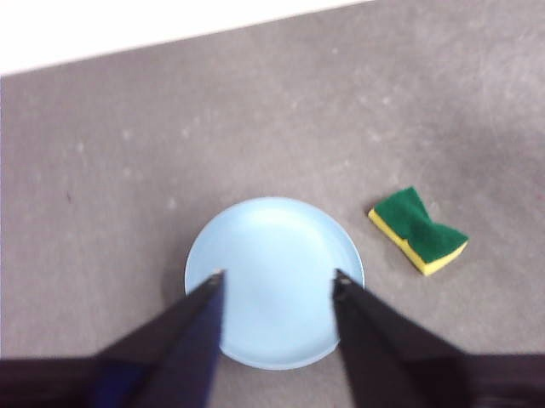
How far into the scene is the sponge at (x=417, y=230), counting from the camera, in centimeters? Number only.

47.3

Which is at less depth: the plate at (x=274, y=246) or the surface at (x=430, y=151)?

plate at (x=274, y=246)

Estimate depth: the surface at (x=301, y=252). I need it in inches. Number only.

18.7

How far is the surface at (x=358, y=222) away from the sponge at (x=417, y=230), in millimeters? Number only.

74

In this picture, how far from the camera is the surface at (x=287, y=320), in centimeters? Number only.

42.7

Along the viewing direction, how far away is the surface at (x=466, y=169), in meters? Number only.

0.576

